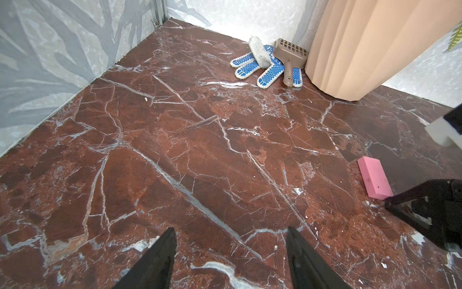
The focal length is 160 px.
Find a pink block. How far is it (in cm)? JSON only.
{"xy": [376, 182], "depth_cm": 24.5}
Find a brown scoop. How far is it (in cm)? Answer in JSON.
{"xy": [287, 52], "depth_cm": 38.8}
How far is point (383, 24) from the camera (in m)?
0.242
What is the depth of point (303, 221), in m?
0.211
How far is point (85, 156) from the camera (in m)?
0.212
